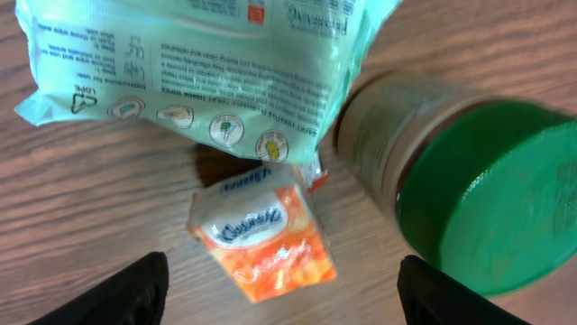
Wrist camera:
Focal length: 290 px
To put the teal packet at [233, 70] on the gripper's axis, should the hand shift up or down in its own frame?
up
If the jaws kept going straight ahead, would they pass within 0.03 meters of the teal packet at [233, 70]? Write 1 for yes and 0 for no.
0
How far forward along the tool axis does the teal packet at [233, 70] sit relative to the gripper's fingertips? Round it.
0.03 meters
